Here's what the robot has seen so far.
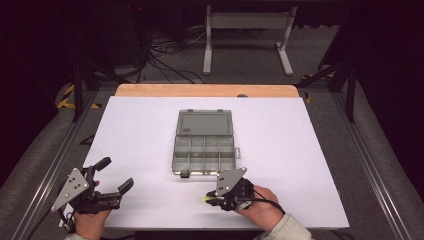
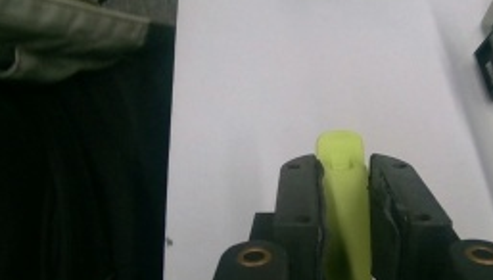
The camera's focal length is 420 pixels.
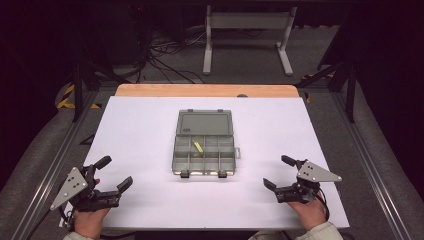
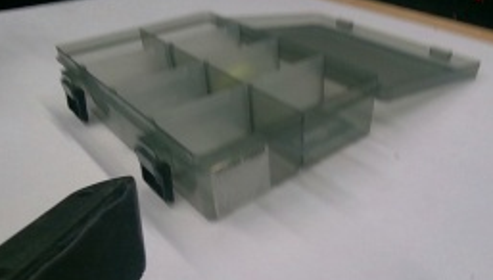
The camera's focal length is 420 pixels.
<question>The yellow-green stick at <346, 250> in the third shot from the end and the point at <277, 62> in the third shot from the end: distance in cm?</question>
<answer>about 13.1 centimetres</answer>
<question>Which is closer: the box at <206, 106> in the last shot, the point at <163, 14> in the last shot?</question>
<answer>the box at <206, 106> in the last shot</answer>
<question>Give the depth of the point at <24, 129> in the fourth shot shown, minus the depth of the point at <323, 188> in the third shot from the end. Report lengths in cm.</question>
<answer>22.2 centimetres</answer>
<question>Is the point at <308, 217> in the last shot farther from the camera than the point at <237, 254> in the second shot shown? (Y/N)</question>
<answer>Y</answer>
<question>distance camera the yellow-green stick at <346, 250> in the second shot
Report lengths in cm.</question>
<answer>about 8.6 centimetres</answer>
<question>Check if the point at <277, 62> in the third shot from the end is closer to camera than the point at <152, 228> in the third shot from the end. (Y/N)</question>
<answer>Y</answer>
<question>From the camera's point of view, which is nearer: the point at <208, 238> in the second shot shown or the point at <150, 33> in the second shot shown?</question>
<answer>the point at <208, 238> in the second shot shown</answer>
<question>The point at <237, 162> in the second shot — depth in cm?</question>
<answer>about 17.8 centimetres</answer>
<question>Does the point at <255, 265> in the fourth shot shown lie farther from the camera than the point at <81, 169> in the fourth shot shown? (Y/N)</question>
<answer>N</answer>
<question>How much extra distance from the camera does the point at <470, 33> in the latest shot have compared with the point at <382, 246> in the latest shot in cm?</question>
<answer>about 28.5 centimetres</answer>
